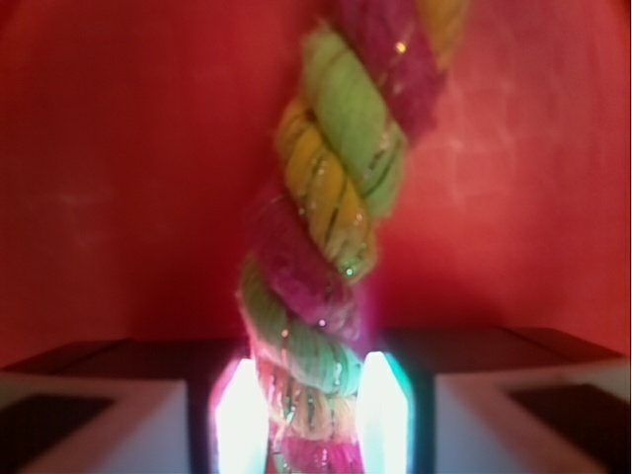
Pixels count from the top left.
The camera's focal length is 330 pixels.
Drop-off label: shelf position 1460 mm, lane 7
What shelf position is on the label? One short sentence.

The shelf position is 1460 mm.

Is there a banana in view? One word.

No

What's the distance to the spot located at column 118, row 177 from the camera position?

around 6.4cm

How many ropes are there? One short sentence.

There is one rope.

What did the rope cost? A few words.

Can't tell from the photo.

